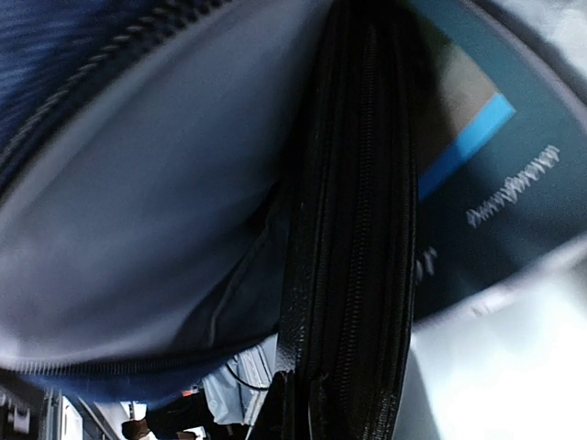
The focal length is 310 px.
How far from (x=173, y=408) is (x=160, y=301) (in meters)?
2.825

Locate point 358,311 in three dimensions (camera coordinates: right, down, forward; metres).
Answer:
(0.018, 0.028, 0.089)

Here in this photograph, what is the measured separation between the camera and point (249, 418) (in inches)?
23.42

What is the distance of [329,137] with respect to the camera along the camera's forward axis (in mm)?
106

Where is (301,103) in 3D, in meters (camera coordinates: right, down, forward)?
(0.001, -0.051, 0.131)

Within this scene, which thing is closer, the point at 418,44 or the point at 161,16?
the point at 161,16

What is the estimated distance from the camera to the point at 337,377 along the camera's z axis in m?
0.084

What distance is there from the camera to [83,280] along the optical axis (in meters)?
0.087

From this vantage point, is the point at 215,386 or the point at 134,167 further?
the point at 215,386

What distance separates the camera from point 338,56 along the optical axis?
0.114 m

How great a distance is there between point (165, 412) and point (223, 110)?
2862 millimetres

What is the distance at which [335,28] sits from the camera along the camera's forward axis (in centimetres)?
11.5

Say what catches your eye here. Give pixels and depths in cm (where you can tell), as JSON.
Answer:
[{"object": "teal book", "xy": [495, 174]}, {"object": "flat black zipped case", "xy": [353, 229], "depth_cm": 9.7}]

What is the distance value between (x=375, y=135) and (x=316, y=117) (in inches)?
0.89

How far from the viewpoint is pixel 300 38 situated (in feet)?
0.351

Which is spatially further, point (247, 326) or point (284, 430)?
point (247, 326)

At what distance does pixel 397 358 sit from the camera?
0.291 ft
